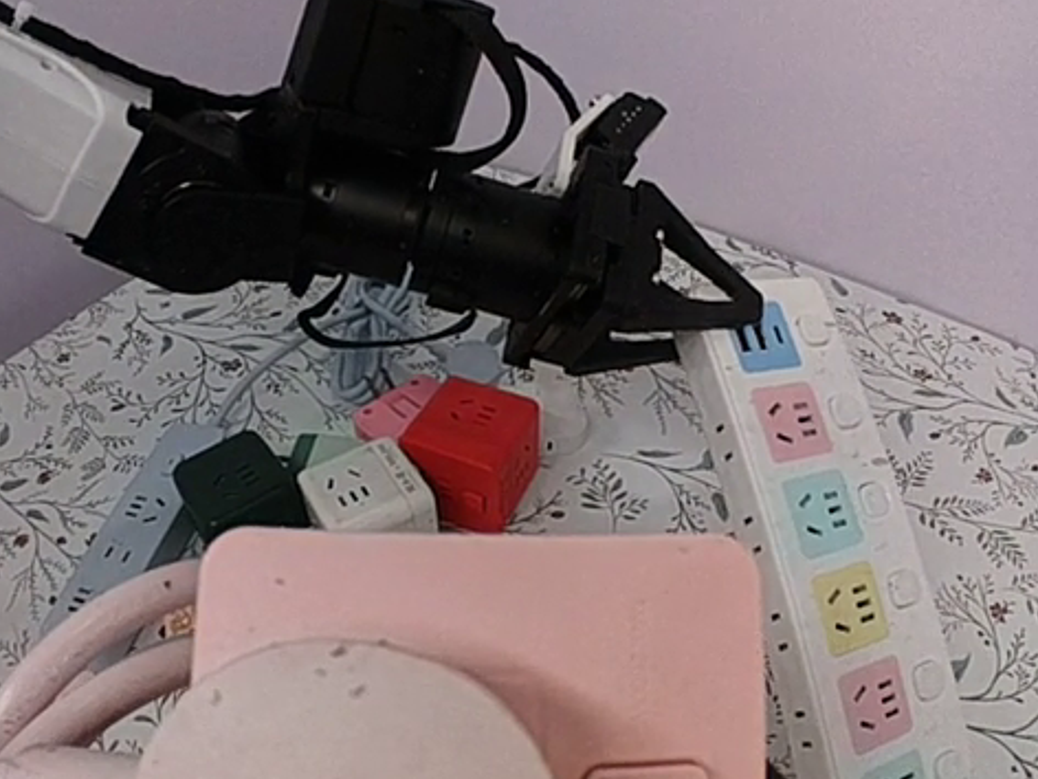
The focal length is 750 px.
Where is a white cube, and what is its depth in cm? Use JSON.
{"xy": [372, 487], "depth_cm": 37.9}
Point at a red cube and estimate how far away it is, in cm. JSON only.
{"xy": [473, 441], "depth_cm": 39.9}
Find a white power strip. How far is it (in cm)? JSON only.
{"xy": [856, 645], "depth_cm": 25.7}
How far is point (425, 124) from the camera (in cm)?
27.2
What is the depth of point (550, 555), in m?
0.07
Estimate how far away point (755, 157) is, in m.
0.61
